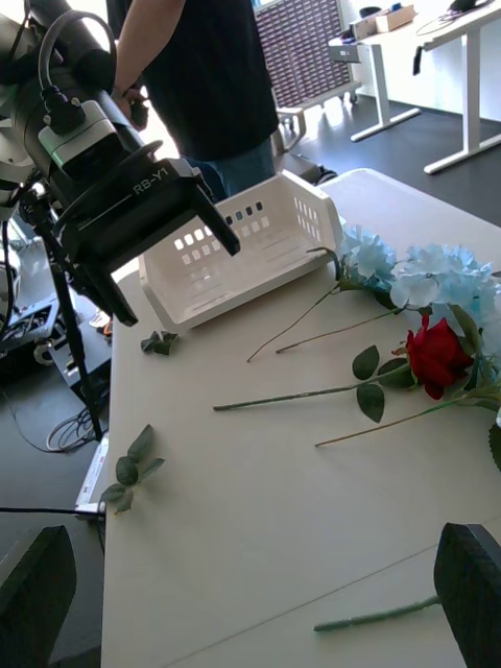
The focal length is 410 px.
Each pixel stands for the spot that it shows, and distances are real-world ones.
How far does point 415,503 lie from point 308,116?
4626mm

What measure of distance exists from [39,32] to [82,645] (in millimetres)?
1444

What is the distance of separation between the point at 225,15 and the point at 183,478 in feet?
3.53

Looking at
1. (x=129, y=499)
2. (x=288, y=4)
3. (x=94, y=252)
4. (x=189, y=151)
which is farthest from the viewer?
(x=288, y=4)

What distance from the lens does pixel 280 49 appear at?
3.63 m

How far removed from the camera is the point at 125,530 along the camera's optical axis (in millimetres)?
499

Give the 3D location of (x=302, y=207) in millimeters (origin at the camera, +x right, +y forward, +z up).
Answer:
(117, 844, 264)

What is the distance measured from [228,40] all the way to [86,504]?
151.9 centimetres

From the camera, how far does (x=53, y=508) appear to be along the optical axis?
1.57 metres

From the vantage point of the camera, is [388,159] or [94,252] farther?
[388,159]

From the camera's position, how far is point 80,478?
1640mm

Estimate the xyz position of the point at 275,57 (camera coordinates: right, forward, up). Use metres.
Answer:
(0.267, 3.661, 2.504)

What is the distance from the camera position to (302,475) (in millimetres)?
474

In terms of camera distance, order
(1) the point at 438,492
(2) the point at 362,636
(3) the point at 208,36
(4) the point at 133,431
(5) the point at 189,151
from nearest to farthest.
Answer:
1. (2) the point at 362,636
2. (1) the point at 438,492
3. (4) the point at 133,431
4. (3) the point at 208,36
5. (5) the point at 189,151

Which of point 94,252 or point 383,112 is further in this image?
point 383,112

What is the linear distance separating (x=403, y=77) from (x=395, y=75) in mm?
114

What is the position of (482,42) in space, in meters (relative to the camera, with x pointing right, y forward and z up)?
(1.428, 2.444, 1.766)

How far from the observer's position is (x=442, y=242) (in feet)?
2.32

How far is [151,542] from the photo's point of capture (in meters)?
0.47

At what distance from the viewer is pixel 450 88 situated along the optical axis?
112.71 inches

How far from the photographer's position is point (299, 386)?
0.58 m

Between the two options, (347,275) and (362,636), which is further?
(347,275)

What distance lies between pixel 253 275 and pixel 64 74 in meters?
0.55
